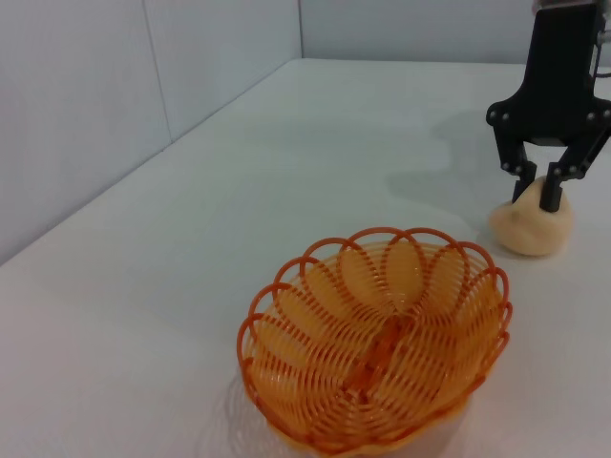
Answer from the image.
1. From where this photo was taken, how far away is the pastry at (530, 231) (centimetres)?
38.6 centimetres
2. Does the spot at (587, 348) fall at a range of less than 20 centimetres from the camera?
no
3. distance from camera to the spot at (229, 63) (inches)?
27.0 inches
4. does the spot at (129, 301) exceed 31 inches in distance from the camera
no
